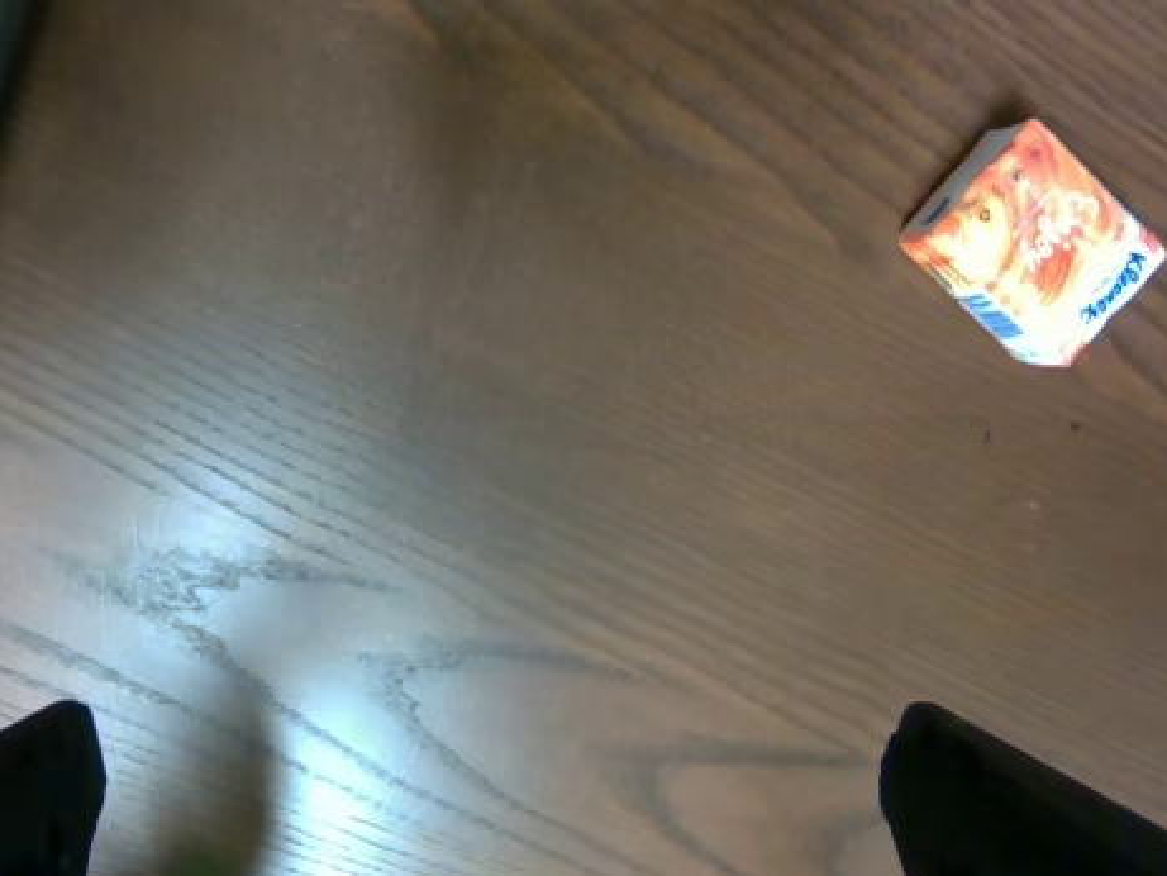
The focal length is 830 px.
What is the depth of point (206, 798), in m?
0.32
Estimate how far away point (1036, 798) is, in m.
0.07
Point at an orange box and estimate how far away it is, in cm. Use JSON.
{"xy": [1026, 239], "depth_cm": 27.9}
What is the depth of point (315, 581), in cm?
30.6
